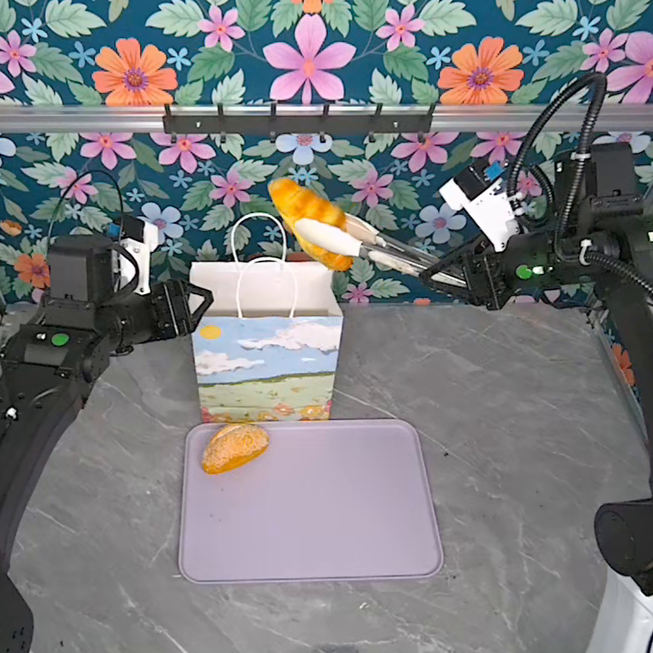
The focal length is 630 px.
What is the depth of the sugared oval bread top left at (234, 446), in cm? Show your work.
Physical size ≈ 11.4 cm
Endpoints: (202, 462), (266, 430)
Apparent size = √((266 − 202)² + (462 − 430)²) = 72 px
Distance from the camera = focal length × physical size ÷ apparent size = 630 × 11.4 ÷ 72 = 99.8 cm
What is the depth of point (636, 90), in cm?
92.8
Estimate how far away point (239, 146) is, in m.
1.010
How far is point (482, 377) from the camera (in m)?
1.124
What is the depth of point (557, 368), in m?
1.141
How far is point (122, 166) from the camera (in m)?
1.032
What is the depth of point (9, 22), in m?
0.852
